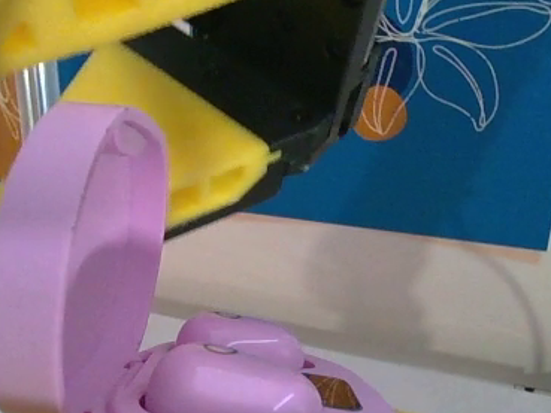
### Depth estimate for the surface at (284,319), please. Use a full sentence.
The camera is separated from the surface at (284,319) by 76.2 centimetres.

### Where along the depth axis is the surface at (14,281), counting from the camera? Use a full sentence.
The surface at (14,281) sits 5.4 centimetres from the camera.

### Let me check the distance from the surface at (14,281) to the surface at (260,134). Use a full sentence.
The 3D distance between the surface at (14,281) and the surface at (260,134) comes to 9.6 centimetres.

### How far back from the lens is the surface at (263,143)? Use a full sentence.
The surface at (263,143) has a depth from the camera of 14.3 centimetres.

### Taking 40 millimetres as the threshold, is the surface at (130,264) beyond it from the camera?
yes

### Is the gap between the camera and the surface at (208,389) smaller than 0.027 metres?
no

